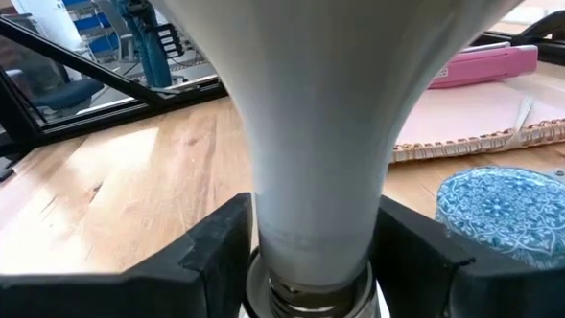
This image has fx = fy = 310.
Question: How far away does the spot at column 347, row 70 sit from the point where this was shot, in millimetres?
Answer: Estimated at 53 mm.

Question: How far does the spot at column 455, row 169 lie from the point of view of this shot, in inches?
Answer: Depth: 9.2 in.

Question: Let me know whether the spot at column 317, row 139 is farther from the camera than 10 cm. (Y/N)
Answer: N

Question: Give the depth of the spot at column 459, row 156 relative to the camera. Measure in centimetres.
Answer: The depth is 24.4 cm.

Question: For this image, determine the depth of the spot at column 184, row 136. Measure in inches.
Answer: About 15.8 in.

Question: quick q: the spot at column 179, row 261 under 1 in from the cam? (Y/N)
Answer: N

